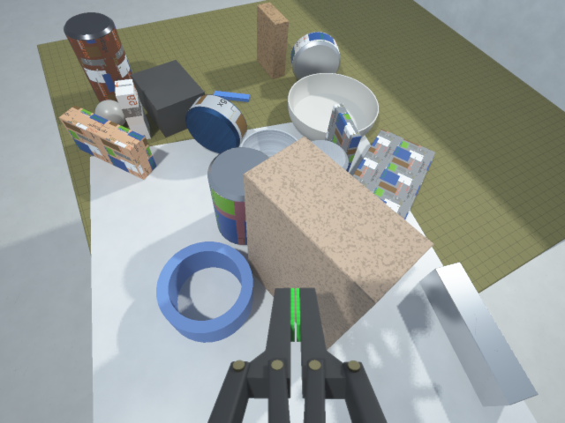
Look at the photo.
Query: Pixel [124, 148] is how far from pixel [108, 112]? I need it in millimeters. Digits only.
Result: 107
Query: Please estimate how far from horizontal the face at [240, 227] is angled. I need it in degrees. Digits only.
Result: 90
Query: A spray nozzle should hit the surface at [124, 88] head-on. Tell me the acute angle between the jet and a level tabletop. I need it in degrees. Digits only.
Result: 90
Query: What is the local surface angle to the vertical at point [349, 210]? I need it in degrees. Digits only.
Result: 90
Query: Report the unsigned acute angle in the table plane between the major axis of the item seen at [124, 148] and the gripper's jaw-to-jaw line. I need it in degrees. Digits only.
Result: 26
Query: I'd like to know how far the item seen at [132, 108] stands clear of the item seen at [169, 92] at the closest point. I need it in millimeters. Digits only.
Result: 9
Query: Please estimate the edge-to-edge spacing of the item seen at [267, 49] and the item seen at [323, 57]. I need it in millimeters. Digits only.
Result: 8
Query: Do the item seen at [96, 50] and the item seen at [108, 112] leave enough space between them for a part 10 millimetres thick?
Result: yes
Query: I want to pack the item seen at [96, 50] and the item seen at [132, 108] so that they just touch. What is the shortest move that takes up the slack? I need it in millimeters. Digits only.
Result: 51
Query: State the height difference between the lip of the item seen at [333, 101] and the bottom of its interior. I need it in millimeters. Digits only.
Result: 34
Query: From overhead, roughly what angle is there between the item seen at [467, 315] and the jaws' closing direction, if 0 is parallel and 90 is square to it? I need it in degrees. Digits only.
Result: 74
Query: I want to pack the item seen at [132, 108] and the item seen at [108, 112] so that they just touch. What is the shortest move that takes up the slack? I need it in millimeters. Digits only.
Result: 8
